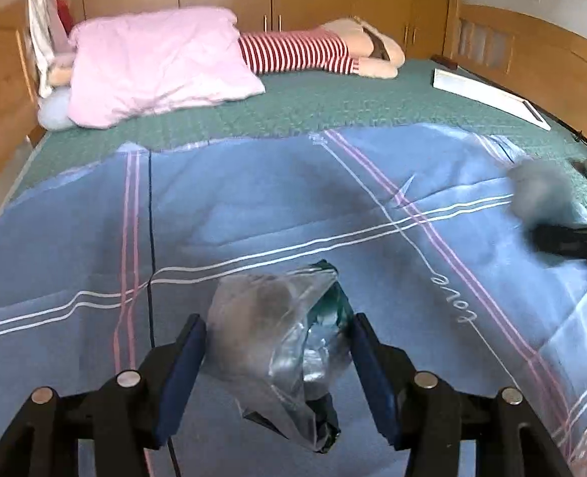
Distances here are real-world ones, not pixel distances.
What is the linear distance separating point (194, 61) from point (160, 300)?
648mm

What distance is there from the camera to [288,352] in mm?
93

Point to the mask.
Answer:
[538, 194]

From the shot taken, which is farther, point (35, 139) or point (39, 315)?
point (35, 139)

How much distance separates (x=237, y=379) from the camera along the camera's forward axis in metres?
0.096

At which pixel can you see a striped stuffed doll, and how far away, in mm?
(319, 50), 904 mm

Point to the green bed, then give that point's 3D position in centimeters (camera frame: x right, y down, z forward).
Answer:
(339, 106), at (11.1, -31.0, 67.5)

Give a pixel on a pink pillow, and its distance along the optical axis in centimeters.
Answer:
[158,60], 61.9 centimeters

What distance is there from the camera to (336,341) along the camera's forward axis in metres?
0.105

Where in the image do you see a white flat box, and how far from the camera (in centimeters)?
[485, 95], 97.1 centimeters

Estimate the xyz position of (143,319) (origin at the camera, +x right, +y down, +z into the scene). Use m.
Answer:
(-0.133, 0.072, 0.246)

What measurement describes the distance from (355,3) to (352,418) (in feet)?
5.176

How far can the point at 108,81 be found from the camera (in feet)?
1.833

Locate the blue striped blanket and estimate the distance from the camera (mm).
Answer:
(239, 201), 381 mm

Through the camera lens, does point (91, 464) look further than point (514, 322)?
No

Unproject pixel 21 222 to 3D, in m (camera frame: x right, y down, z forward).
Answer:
(-0.407, -0.026, 0.332)

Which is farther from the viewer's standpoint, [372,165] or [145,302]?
[372,165]

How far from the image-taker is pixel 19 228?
323mm

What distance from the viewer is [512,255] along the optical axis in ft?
1.069

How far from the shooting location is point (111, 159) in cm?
42.8

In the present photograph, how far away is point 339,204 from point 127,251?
259 millimetres

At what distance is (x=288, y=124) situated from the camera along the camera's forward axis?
57.8 centimetres
